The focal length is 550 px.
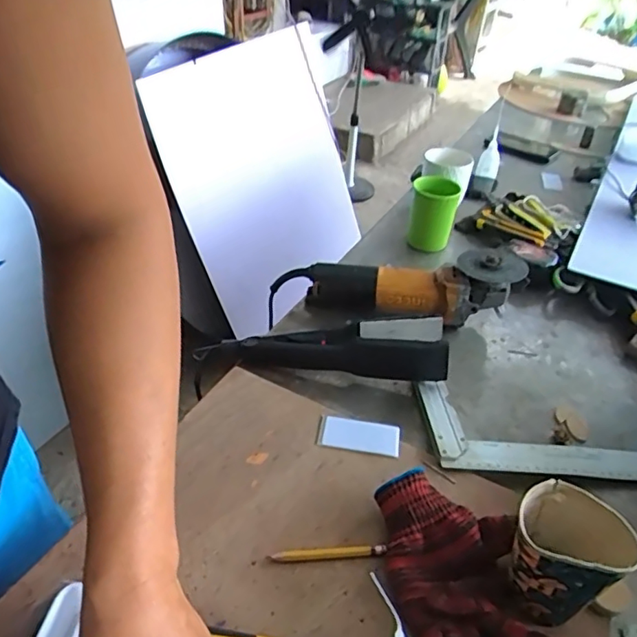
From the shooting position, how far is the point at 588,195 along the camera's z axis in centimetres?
100.1

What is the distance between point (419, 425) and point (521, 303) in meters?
0.295

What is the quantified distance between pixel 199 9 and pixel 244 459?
1511 millimetres

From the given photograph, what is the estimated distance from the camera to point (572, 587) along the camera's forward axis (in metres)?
0.394

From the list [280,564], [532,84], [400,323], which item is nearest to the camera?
[280,564]

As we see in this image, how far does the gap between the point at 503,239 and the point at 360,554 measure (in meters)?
0.598

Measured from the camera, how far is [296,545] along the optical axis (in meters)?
0.472

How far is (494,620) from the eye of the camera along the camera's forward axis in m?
0.410

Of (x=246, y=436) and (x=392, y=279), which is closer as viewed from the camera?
(x=246, y=436)

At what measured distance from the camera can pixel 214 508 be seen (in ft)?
1.646

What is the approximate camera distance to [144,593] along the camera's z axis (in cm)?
30.8

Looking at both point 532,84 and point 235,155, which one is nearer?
point 532,84

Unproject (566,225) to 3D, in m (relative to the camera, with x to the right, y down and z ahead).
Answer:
(0.399, -0.149, 0.890)

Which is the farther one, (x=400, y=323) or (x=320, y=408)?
(x=400, y=323)

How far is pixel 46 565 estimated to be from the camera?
446mm

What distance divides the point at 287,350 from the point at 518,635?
375 mm

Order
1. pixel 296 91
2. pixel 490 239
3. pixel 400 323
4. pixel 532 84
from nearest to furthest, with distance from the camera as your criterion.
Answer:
pixel 400 323 < pixel 490 239 < pixel 532 84 < pixel 296 91

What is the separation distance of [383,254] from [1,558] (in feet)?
2.188

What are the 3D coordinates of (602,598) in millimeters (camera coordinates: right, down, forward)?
(230, 226, 447)

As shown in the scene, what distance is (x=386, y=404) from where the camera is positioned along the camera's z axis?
638 millimetres

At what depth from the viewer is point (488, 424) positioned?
2.010 ft

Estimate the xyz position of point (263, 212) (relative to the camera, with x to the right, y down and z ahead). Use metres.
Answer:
(-0.198, -0.383, 2.005)

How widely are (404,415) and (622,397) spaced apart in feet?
0.895
